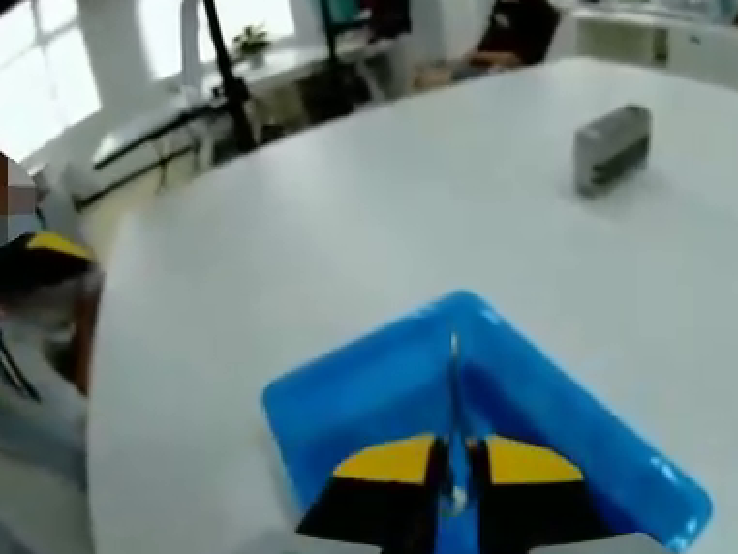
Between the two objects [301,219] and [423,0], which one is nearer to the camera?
[301,219]

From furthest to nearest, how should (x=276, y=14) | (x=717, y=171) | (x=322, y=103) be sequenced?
(x=276, y=14) > (x=322, y=103) > (x=717, y=171)

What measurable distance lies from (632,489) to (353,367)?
144 mm

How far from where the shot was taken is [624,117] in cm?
33.0

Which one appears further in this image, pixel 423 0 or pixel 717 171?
pixel 423 0

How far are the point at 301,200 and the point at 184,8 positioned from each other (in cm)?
65.7

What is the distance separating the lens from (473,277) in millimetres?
304

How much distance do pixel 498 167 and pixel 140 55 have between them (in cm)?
381.3

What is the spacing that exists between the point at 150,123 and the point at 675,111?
39.19 inches

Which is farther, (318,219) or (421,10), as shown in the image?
(421,10)

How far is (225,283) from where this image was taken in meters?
0.38

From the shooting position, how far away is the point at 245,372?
0.930 feet

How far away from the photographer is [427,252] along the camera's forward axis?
345 mm

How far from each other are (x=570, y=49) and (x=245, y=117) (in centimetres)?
259.5

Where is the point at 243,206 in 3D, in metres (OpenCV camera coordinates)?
(-0.169, -0.088, 0.520)

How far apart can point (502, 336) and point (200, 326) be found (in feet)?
0.85

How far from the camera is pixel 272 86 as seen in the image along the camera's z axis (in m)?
1.79

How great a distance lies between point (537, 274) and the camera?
28.9 centimetres

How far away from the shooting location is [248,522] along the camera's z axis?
0.19 meters

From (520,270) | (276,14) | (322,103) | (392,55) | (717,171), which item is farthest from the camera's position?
(276,14)

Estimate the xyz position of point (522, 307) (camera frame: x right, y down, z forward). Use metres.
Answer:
(0.104, 0.022, 0.268)

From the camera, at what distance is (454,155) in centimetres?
49.5

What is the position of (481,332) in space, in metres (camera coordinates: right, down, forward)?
(0.058, 0.030, 0.207)
